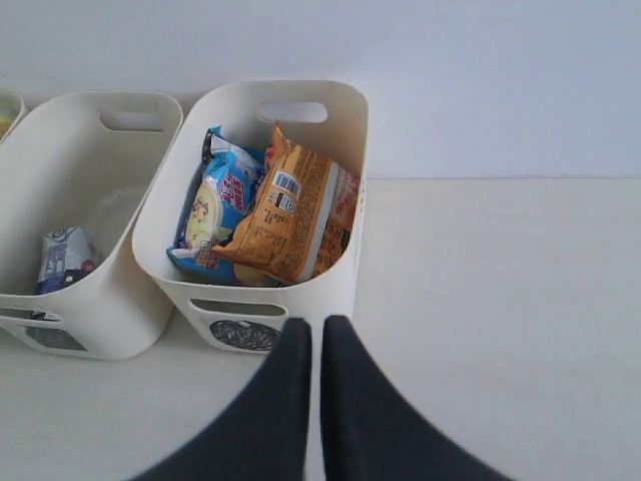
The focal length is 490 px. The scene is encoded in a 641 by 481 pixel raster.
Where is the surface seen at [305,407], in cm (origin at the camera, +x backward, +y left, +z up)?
(-8.2, 0.2, -3.1)

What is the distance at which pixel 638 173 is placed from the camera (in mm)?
537

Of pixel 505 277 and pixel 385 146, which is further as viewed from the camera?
pixel 385 146

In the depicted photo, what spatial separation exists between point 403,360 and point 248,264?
0.166 metres

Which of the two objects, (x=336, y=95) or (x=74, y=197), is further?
(x=74, y=197)

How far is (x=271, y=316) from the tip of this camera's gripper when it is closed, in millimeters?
282

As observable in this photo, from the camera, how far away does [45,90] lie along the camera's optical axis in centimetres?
55.3

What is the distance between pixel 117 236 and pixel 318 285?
0.335 m

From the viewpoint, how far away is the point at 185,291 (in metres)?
0.372

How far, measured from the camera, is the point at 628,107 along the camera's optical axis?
0.474m

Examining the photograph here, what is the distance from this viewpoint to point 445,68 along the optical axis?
0.464m

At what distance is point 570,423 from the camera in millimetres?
401

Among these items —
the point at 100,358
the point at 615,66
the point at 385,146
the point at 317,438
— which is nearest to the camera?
the point at 317,438

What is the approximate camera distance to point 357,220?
1.258 feet

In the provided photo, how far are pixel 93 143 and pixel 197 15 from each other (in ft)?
0.697

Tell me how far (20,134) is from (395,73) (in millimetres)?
381

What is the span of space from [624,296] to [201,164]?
42.5 centimetres

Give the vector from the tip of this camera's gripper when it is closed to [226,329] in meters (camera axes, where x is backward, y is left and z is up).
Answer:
(-0.304, 0.078, -0.063)

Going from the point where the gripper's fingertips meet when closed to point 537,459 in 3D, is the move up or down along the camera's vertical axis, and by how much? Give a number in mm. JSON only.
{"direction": "down", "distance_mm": 155}

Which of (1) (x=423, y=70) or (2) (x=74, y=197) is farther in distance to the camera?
(2) (x=74, y=197)

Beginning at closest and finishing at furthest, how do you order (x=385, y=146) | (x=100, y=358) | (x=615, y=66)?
(x=615, y=66) → (x=100, y=358) → (x=385, y=146)

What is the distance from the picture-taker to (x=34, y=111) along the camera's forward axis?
0.517 metres

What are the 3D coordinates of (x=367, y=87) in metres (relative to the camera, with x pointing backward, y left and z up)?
(-0.492, -0.048, 0.130)

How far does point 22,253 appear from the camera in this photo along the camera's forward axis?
1.673 ft

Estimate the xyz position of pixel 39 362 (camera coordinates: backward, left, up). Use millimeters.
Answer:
(-500, 280, -144)

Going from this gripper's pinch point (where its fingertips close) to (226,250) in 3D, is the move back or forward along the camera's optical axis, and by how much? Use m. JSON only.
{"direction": "forward", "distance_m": 0.307}

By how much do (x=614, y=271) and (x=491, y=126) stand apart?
0.606 feet
